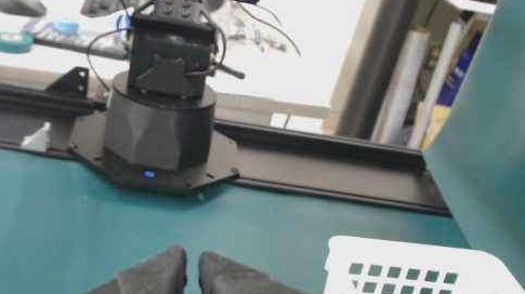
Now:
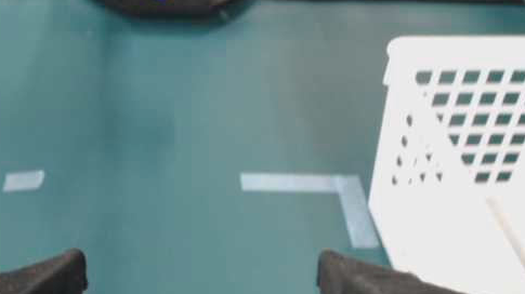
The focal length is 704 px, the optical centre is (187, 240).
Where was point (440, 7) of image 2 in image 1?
[381, 211]
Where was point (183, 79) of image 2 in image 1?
[161, 246]
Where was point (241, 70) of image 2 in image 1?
[211, 244]
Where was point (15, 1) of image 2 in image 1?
[25, 164]
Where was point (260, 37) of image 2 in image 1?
[229, 218]
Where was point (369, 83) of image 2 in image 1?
[317, 268]
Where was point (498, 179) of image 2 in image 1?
out of view
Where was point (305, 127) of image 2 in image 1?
out of view
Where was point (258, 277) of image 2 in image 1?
out of view
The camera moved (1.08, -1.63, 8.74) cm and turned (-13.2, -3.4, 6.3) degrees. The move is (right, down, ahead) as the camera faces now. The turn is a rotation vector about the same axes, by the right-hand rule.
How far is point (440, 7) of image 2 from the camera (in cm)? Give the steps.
Same point in image 1: (381, 211)
Lens distortion: small
Without the rotation = (381, 211) rotated by (13.2, 3.4, -6.3) degrees = (422, 17)
Shift in x = 422 - 440 = -18 px
Pixels from centre = 422 - 187 = 235 px
Depth = (focal length × move right - pixels from centre × move ahead) / shift = (704 × 1.08 - 235 × 8.74) / (-18) = (760.32 - 2053.9) / (-18) = -1293.58 / (-18) = 71.9 cm
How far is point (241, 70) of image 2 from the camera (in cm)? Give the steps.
Same point in image 1: (211, 244)
Lens distortion: small
Without the rotation = (211, 244) rotated by (13.2, 3.4, -6.3) degrees = (245, 74)
Shift in x = 245 - 241 = 4 px, too small to triangulate
Depth by eye ≈ 61.5 cm
